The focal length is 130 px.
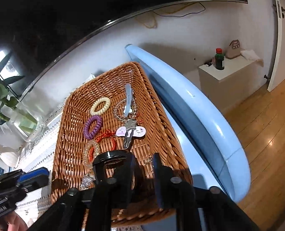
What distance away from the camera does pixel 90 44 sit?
1.144 ft

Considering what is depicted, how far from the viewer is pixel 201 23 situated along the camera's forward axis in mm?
392

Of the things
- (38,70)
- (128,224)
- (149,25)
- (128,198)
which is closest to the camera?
(128,198)

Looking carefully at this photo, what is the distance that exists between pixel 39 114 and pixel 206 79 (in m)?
0.783

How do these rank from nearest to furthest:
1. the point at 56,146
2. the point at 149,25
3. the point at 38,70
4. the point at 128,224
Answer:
the point at 128,224, the point at 56,146, the point at 38,70, the point at 149,25

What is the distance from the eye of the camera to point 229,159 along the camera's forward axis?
9.7 cm

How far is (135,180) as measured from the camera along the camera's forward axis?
14.4 cm

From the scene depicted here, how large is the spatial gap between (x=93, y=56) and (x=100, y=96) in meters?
0.184

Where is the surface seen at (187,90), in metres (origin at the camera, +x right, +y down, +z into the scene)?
(0.053, -0.030, 0.143)

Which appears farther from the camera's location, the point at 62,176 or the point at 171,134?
the point at 62,176

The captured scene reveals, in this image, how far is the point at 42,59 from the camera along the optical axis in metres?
0.235

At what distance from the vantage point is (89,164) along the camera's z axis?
19.6cm

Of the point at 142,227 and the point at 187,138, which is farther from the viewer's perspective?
the point at 187,138

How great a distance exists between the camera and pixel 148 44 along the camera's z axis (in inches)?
16.38

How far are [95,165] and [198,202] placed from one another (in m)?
0.138

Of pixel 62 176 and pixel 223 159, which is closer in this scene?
pixel 223 159

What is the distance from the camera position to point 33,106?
393 mm

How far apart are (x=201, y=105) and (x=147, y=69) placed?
14.2 cm

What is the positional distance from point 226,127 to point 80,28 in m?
0.346

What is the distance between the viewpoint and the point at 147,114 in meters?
0.192

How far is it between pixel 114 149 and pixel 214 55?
0.636 metres

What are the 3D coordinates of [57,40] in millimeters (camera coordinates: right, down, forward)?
(-207, -190, 225)

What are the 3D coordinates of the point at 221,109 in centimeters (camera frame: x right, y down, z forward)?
(63.4, -5.5, 89.4)
